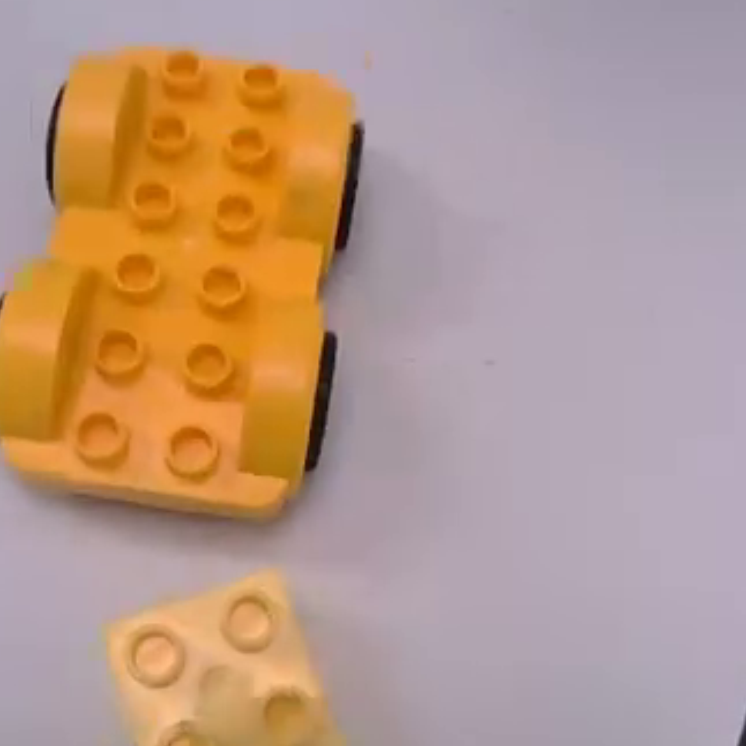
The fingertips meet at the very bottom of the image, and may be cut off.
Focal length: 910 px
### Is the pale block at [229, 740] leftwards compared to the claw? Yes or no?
Yes

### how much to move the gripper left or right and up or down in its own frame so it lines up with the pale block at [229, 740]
0.011 m to the left, then 0.040 m down

